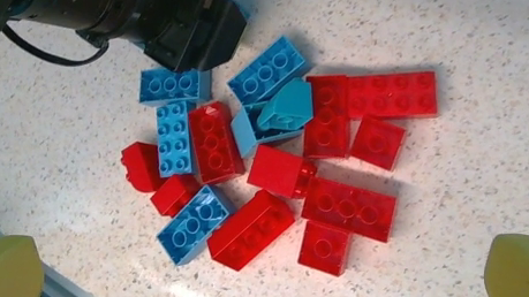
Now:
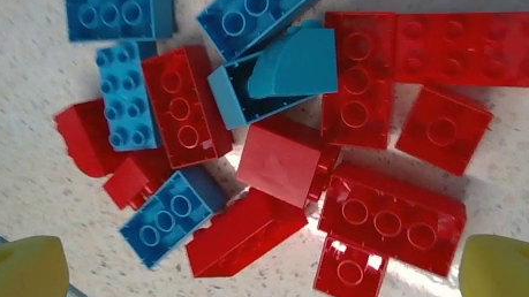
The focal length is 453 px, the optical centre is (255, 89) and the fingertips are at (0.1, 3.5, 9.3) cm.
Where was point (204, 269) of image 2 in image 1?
[219, 252]
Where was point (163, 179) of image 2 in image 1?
[194, 193]
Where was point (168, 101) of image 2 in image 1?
[204, 138]
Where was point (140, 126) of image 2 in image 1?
[181, 156]
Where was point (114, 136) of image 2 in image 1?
[163, 164]
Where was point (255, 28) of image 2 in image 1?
[263, 88]
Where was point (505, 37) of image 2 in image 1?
[407, 86]
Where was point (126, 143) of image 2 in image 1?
[170, 169]
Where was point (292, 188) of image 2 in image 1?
[283, 185]
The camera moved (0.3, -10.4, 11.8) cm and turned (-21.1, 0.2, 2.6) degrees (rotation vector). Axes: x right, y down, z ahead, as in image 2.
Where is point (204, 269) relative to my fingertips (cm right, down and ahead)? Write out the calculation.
In image 1: (219, 252)
Lens distortion: small
With the camera's turn undone = (219, 252) rotated by (21.1, -0.2, -2.6) degrees = (223, 80)
Shift in y = 80 - 269 = -189 px
Pixels from centre = 80 - 89 = -9 px
Depth = (focal length * move down - pixels from centre * move ahead) / shift = (453 * (-10.4) - (-9) * 11.8) / (-189) = (-4711.2 - (-106.2)) / (-189) = -4605 / (-189) = 24.4 cm
Right of the camera = (x - centre x) * depth / focal length = (204 - 255) * 24.4 / 453 = -2.7 cm
Down from the camera = (y - centre y) * depth / focal length = (269 - 89) * 24.4 / 453 = 9.7 cm
From the fingertips = (right, down, depth) - fingertips = (-2.7, 9.7, 24.4) - (0.1, 3.5, 9.3) = (-2.8, 6.2, 15.1) cm
Between the fingers? no
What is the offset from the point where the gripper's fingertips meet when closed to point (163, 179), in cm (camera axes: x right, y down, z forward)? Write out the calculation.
In image 1: (194, 193)
Lens distortion: small
With the camera's turn undone = (194, 193) rotated by (21.1, -0.2, -2.6) degrees = (194, 27)
Shift in y = 27 - 179 = -152 px
Pixels from centre = 27 - 89 = -62 px
Depth = (focal length * move down - pixels from centre * move ahead) / shift = (453 * (-10.4) - (-62) * 11.8) / (-152) = (-4711.2 - (-731.6)) / (-152) = -3979.6 / (-152) = 26.2 cm
Right of the camera = (x - centre x) * depth / focal length = (163 - 255) * 26.2 / 453 = -5.3 cm
Down from the camera = (y - centre y) * depth / focal length = (179 - 89) * 26.2 / 453 = 5.2 cm
From the fingertips = (right, down, depth) - fingertips = (-5.3, 5.2, 26.2) - (0.1, 3.5, 9.3) = (-5.4, 1.7, 16.9) cm
Between the fingers? no
